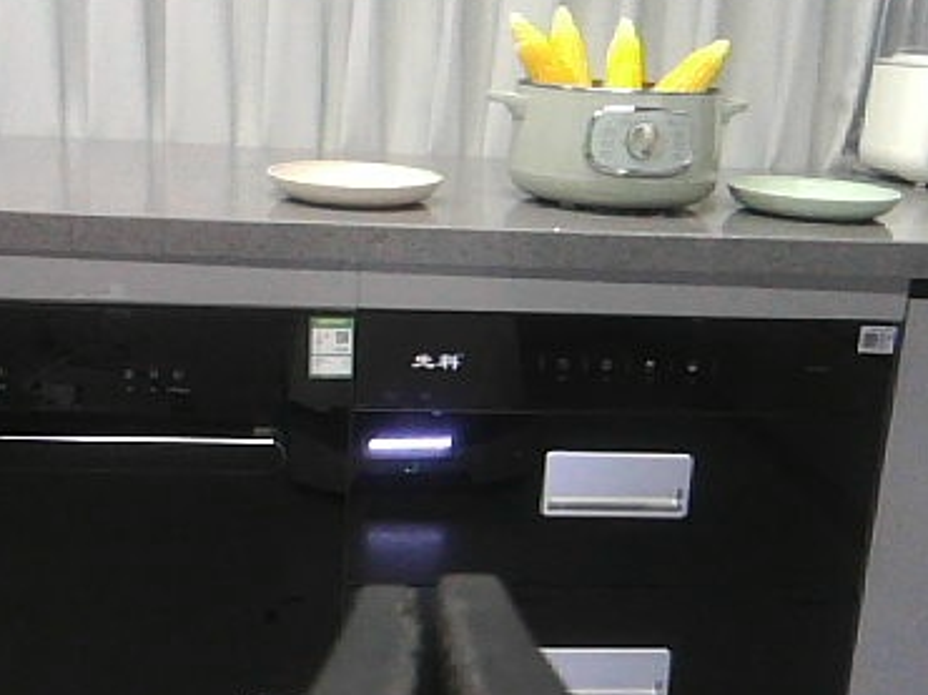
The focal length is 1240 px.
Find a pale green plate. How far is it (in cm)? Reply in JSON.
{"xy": [816, 194], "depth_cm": 149.4}
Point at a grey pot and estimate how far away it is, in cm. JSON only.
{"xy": [620, 149], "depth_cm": 131.4}
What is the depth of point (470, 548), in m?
1.344
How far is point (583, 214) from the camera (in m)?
1.351
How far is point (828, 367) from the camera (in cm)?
132.0
